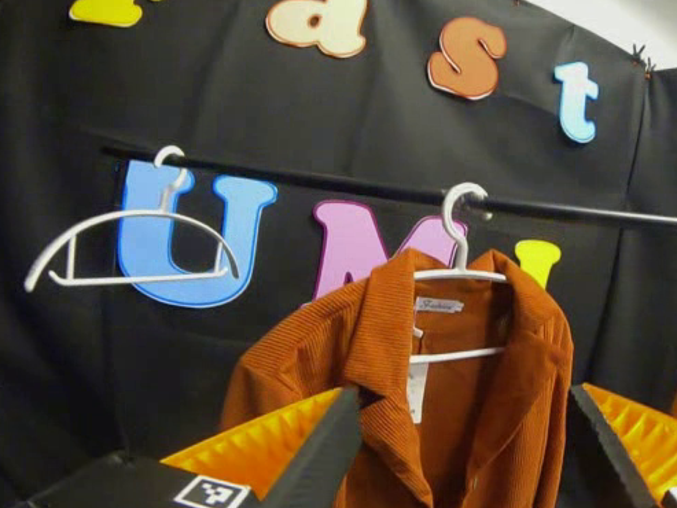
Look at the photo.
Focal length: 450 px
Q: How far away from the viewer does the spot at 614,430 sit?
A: 0.101 m
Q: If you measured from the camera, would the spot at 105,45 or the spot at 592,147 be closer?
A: the spot at 105,45
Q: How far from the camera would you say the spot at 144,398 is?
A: 0.850 m
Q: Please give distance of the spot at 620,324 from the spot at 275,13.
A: 1.231 m
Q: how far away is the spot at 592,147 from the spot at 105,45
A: 1.263 m
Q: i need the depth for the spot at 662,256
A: 0.934 m
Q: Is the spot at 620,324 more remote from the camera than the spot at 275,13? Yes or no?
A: yes
